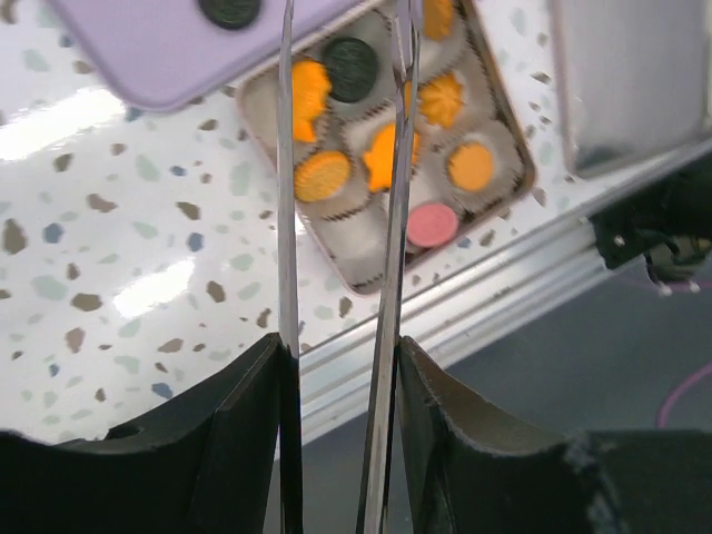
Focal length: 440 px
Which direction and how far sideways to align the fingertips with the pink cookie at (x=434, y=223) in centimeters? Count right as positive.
+7.0
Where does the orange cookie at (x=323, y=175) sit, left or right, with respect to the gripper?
left
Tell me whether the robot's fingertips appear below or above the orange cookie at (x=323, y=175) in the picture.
below
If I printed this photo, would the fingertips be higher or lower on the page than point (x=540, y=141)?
lower
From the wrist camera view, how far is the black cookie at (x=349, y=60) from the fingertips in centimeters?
25.1
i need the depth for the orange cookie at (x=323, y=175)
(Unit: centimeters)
32.5
